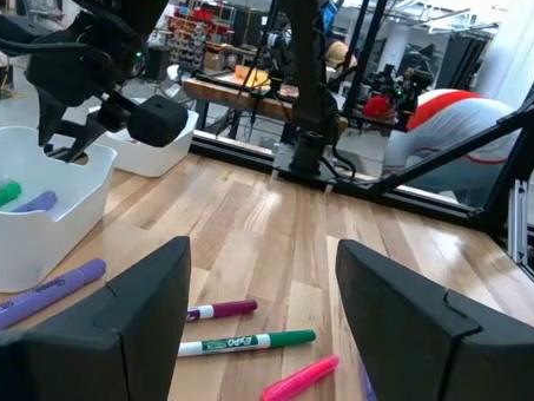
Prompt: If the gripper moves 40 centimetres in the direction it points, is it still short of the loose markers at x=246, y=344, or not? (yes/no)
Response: no

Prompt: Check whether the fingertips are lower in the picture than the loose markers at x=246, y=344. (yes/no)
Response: no

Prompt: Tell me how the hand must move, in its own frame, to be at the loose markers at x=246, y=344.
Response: left: 0.3 centimetres, then down: 17.2 centimetres, then forward: 15.7 centimetres

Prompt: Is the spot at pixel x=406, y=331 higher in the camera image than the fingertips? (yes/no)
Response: no

